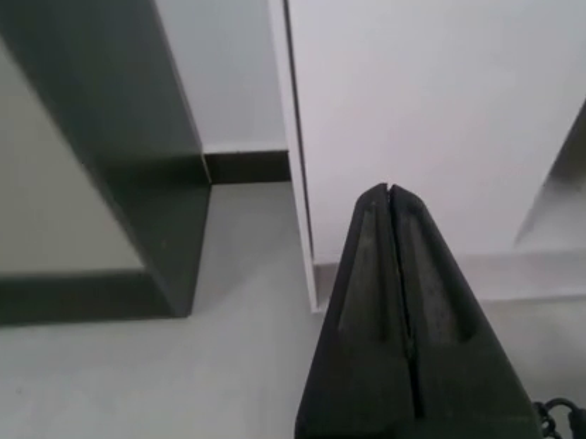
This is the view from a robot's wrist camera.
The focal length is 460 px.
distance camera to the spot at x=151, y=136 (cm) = 58
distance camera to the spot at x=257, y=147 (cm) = 78
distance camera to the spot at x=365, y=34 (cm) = 33
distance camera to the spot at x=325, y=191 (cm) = 46
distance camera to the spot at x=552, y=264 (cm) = 64
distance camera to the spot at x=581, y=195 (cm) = 57
